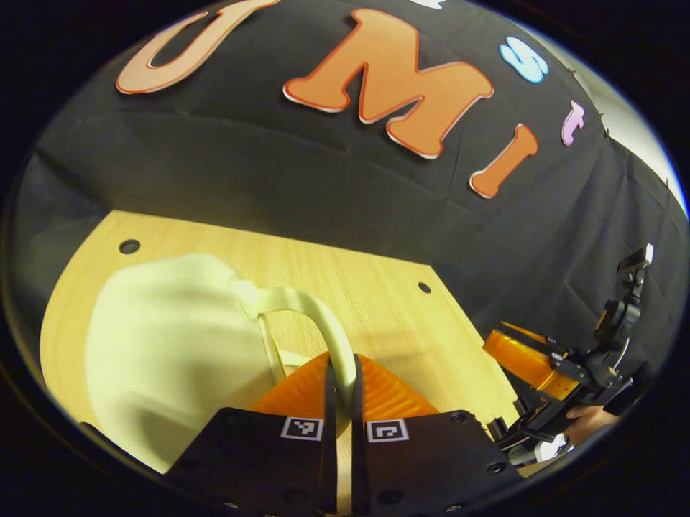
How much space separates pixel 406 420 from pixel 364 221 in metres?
0.530

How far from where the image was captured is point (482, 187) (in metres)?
0.536

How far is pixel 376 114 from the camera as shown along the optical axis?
33.1cm

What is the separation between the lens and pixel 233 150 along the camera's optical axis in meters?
0.326

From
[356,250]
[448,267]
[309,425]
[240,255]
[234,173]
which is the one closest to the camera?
[309,425]

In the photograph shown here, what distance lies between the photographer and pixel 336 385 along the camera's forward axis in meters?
0.107

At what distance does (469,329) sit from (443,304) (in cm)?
13.6

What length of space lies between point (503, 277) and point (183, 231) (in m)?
1.099

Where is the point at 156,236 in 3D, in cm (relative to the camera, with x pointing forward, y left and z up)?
(38.6, 43.2, 5.9)

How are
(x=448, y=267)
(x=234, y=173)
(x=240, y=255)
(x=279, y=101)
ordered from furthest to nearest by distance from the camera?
1. (x=448, y=267)
2. (x=240, y=255)
3. (x=234, y=173)
4. (x=279, y=101)

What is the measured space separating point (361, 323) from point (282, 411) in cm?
38.7

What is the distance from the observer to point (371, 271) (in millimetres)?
614

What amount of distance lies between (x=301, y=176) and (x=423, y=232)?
0.409m

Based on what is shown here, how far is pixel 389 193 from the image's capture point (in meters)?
0.502

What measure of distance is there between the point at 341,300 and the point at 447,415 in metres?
0.427

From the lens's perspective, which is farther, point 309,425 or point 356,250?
point 356,250

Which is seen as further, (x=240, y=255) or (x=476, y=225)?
(x=476, y=225)

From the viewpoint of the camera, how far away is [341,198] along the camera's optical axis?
488 mm

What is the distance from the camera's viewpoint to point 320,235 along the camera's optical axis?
22.69 inches

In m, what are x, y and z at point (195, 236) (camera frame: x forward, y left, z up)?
(0.446, 0.349, 0.059)

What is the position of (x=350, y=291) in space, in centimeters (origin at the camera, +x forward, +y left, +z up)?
(51.9, -1.2, -8.8)

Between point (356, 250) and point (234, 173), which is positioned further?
point (356, 250)

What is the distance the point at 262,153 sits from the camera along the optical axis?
0.349 m
